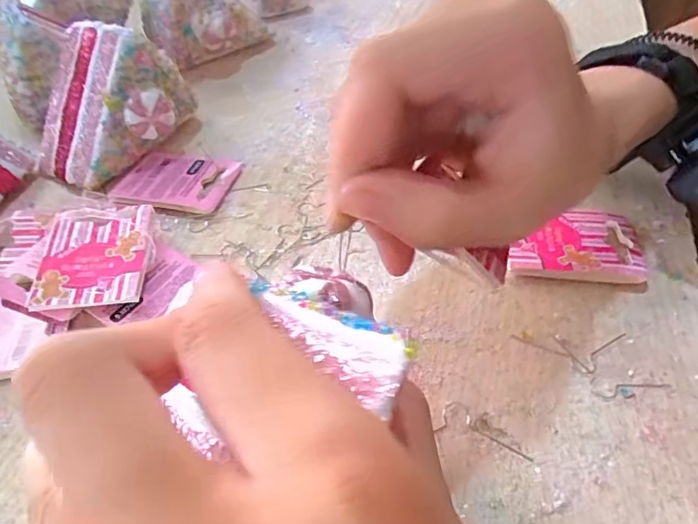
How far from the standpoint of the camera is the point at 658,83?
21.0 centimetres

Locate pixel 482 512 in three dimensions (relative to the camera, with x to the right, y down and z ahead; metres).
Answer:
(0.043, 0.080, 0.161)

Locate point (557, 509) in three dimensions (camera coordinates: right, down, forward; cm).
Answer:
(6.7, 7.9, 16.1)

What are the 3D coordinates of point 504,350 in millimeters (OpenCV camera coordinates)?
(63, 35, 203)

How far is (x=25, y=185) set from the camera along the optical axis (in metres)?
0.282

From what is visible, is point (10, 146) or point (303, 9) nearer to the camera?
point (10, 146)

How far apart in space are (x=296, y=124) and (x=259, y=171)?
0.050 metres

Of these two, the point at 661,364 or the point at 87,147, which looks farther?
the point at 87,147

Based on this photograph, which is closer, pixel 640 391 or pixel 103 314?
pixel 640 391

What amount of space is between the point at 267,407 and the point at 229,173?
223 mm

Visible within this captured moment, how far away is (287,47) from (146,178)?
0.181 meters

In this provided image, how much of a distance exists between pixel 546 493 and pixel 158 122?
25.6 centimetres

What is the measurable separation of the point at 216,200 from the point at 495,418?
17.5 cm

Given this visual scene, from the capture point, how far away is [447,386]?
192 millimetres

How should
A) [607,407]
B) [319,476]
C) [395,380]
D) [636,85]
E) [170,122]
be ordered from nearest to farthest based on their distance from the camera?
[319,476] < [395,380] < [607,407] < [636,85] < [170,122]

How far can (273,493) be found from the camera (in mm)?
70

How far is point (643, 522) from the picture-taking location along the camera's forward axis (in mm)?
157

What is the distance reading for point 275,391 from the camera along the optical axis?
0.271 feet

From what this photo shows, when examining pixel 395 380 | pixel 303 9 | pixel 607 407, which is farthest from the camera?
pixel 303 9

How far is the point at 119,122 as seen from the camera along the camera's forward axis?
10.70 inches

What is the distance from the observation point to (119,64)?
265mm

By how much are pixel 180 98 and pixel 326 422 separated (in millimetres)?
275

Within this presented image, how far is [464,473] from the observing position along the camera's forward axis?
6.68 inches
